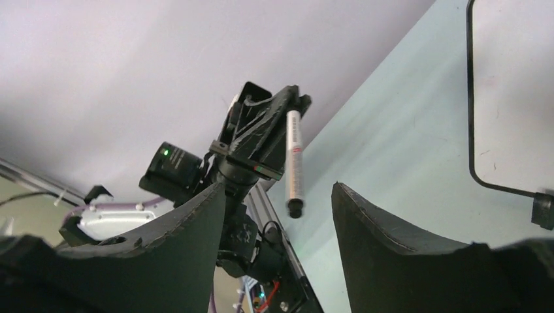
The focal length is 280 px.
How far are the gripper fingertips from the pen in cm?
3.7
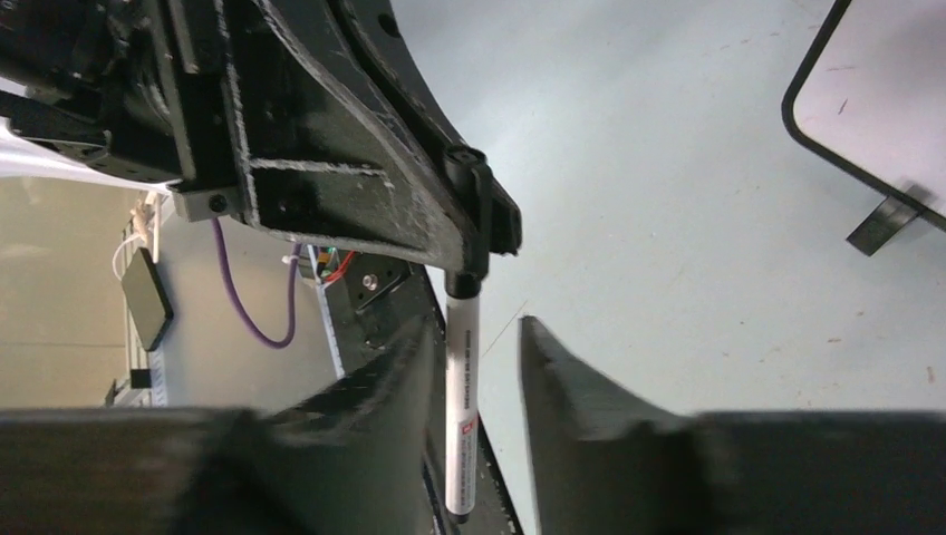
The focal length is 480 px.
How far are the gripper fingertips from the board at (881, 100) in cm?
20.6
